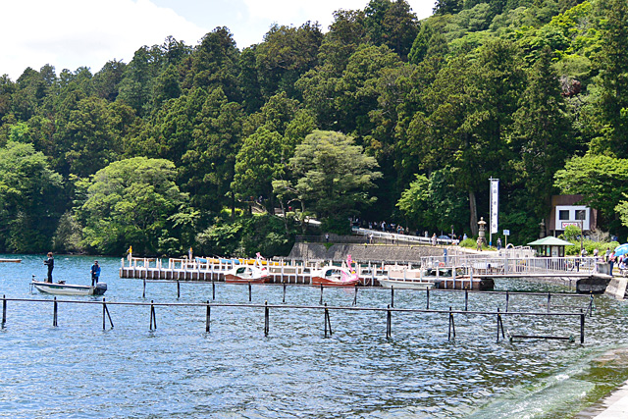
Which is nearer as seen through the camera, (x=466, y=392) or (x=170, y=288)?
(x=466, y=392)

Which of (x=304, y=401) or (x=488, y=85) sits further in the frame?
(x=488, y=85)

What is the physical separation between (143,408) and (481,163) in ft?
202

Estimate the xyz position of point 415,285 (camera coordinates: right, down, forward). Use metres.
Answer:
(7.87, 5.85, 52.47)

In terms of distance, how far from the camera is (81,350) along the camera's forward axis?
2923 cm

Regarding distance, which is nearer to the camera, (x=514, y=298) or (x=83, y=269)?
(x=514, y=298)

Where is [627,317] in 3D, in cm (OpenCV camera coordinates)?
(1740, 599, 3759)

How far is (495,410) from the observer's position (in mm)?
20625

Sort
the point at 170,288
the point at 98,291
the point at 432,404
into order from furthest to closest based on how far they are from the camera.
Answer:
1. the point at 170,288
2. the point at 98,291
3. the point at 432,404

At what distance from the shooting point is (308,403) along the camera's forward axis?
70.9 ft

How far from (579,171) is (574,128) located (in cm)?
967

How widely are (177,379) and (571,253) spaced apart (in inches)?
1819

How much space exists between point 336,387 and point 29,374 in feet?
37.4

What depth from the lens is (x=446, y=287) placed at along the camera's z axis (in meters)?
51.7

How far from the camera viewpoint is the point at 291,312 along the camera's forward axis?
42250 mm

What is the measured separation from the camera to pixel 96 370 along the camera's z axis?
84.6 ft

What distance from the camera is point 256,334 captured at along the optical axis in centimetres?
3391

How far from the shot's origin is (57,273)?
2803 inches

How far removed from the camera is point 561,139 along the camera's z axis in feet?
237

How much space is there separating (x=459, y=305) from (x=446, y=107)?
3872 centimetres

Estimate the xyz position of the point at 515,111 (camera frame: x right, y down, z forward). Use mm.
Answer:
(22520, -10958, 75625)

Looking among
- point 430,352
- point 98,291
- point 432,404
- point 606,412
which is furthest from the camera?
point 98,291

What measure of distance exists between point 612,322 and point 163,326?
2396cm
